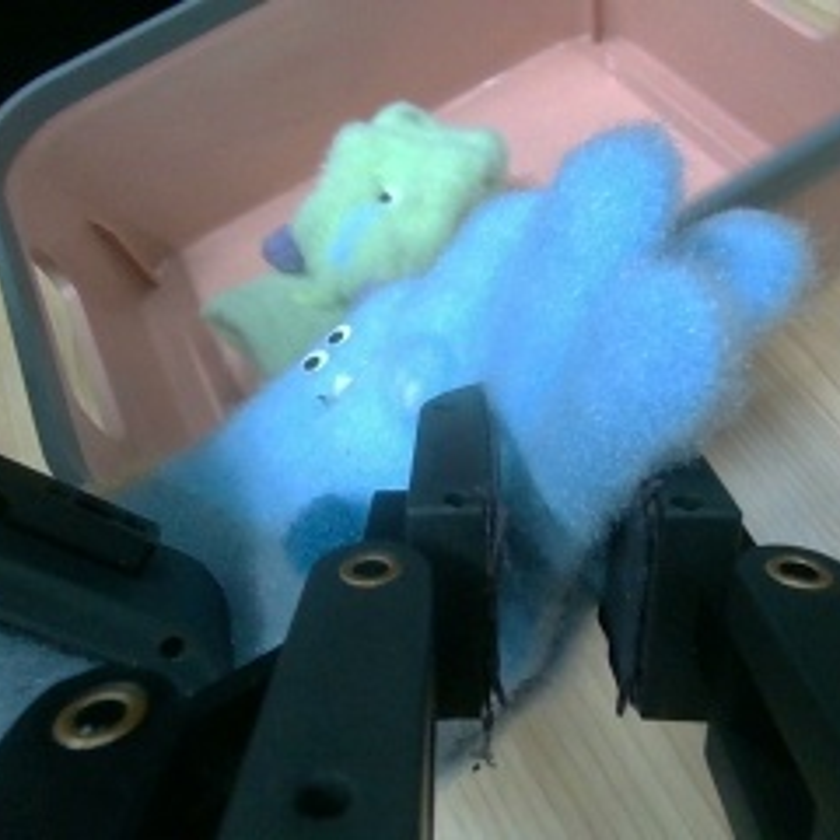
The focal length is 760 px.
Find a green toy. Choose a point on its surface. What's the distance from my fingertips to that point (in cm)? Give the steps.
Where the fingertips would meet: at (524, 463), depth ≈ 11.2 cm
Green toy: at (411, 169), depth ≈ 25.6 cm
Forward = object depth − fingertip depth = 25.6 − 11.2 = 14.4 cm
Right of the fingertips ≈ -2.7 cm
Down from the fingertips ≈ -9.1 cm
Straight-line distance = √(forward² + right² + down²) = √(14.4² + (-2.7)² + (-9.1)²) = 17.2 cm
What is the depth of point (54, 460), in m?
0.179
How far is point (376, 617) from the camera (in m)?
0.063
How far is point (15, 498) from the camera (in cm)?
8.2
